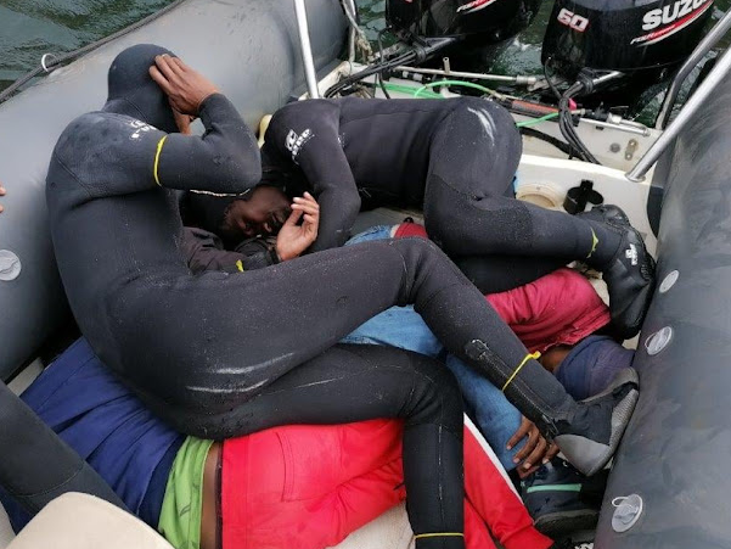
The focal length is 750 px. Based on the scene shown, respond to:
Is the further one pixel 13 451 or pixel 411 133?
pixel 411 133

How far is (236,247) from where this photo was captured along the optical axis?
198cm

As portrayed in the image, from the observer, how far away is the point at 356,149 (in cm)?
203

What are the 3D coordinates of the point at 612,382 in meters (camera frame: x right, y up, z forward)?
(0.49, -0.21, 1.50)

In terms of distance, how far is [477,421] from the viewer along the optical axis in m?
1.64

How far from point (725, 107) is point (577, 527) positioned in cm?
115

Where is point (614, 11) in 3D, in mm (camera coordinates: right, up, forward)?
(738, 778, 2223)

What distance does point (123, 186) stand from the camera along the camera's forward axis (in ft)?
4.69

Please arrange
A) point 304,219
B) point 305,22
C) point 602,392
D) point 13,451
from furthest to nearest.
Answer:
1. point 305,22
2. point 304,219
3. point 602,392
4. point 13,451

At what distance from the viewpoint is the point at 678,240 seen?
1.67 m

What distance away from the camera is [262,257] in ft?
5.98

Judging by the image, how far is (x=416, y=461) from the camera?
144 centimetres

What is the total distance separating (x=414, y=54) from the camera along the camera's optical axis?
97.9 inches

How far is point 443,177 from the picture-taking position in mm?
1803

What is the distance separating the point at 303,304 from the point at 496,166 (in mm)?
712

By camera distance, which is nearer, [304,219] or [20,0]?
[304,219]

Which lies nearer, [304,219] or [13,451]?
[13,451]

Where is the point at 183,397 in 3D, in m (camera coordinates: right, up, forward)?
(-0.33, -0.22, 1.34)

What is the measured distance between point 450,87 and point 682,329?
142cm

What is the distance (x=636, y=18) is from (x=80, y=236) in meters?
1.71

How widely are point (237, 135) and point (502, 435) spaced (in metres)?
0.83

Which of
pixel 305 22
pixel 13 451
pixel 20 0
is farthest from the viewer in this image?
pixel 20 0

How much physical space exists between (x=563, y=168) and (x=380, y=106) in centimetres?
56
